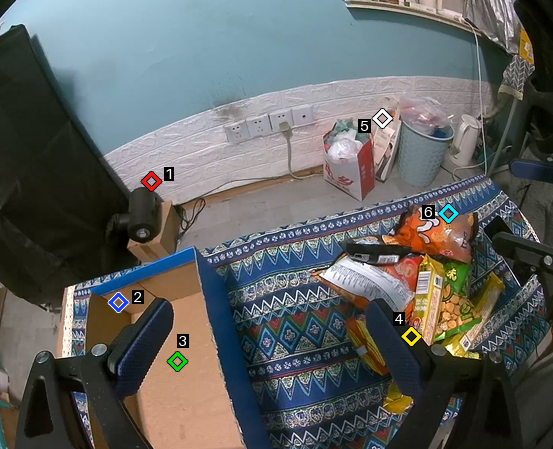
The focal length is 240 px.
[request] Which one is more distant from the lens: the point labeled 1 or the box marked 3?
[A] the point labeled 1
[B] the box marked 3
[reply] A
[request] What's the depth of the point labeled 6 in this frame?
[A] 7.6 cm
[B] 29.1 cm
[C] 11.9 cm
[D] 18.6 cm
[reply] B
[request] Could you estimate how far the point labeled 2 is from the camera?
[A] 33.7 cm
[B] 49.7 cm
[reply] A
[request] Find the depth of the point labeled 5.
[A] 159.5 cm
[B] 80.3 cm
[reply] B
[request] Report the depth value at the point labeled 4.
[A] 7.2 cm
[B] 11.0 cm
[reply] A
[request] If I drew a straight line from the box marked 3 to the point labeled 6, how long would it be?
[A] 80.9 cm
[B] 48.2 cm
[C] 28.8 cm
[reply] B
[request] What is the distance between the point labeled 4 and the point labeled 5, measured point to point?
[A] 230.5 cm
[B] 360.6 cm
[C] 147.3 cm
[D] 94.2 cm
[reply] D
